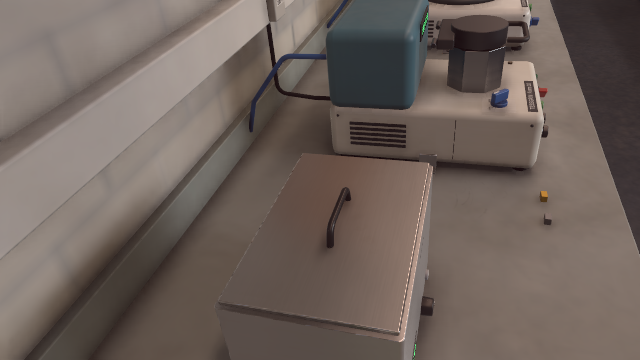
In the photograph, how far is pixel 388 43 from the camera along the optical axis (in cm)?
80.5

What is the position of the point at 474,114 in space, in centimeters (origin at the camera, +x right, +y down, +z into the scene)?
(26.9, -11.4, 83.9)

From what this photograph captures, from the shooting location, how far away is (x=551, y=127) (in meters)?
1.003

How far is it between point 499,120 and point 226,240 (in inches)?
19.97

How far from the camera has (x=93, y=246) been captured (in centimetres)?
64.1

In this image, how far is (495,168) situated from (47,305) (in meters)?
0.750

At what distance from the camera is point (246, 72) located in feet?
3.411

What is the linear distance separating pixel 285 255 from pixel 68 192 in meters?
0.256

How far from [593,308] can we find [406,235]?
31.6 centimetres

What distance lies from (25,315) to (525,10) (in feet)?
4.309

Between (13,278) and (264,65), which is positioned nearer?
(13,278)

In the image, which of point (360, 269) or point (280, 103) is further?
point (280, 103)

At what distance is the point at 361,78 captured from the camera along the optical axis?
85.4 cm

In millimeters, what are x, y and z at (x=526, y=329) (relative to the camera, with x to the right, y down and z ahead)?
(260, 188, 606)

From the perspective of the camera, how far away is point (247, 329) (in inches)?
17.65

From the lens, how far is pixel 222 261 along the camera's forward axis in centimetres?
75.5

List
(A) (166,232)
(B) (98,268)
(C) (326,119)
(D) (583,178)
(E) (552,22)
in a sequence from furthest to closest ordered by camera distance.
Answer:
(E) (552,22) → (C) (326,119) → (D) (583,178) → (A) (166,232) → (B) (98,268)

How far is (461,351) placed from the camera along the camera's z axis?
588 millimetres

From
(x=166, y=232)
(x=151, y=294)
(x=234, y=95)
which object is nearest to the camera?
(x=151, y=294)

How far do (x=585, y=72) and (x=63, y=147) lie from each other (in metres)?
3.550

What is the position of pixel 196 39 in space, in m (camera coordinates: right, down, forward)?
(-0.194, -0.220, 0.755)

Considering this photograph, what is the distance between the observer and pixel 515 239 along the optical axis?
0.740 meters

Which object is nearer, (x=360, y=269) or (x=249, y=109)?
(x=360, y=269)
